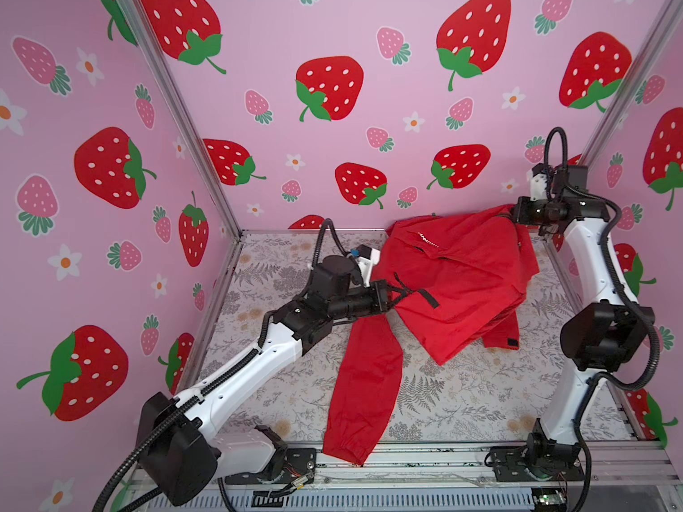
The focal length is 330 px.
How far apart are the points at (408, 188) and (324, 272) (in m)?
0.665
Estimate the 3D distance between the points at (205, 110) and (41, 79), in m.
0.407
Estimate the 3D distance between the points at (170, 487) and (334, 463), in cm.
44.7
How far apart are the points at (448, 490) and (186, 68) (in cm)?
118.4
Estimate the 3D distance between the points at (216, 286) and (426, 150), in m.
0.833
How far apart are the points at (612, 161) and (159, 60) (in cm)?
122.9
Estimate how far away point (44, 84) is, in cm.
54.9
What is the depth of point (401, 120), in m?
0.949
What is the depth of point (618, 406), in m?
0.851
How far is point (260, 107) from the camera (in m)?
0.915
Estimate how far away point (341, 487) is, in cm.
72.9
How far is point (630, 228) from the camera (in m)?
0.868
